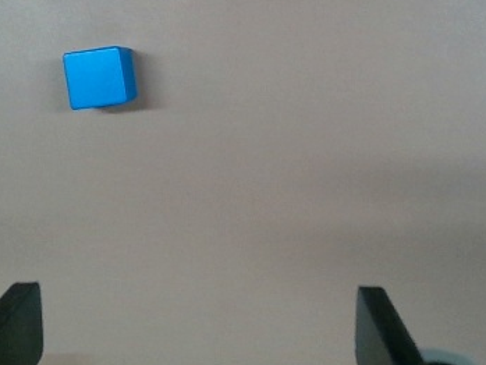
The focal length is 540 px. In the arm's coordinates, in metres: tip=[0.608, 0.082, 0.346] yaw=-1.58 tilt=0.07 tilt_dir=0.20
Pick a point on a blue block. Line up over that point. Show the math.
Blue block: pixel (99, 74)
Spot straight below the gripper: (231, 150)
Gap right in the image ≈ -0.109 m
Gap up in the image ≈ 0.072 m
Image right, in the arm's axes = (cos(yaw), sin(yaw)) = (cos(-1.58), sin(-1.58)) = (-0.009, -1.000)
Image up, in the arm's axes = (-sin(yaw), cos(yaw)) = (1.000, -0.009)
Move = gap right × image right + gap up × image up = -0.109 × (-0.009, -1.000) + 0.072 × (1.000, -0.009) = (0.073, 0.108) m
New position = tip + move = (0.608, 0.082) + (0.073, 0.108) = (0.681, 0.190) m
Length of the move = √(0.073² + 0.108²) = 0.130 m
Lined up before moving (within 0.02 m)? 0.130 ≥ 0.02, so no
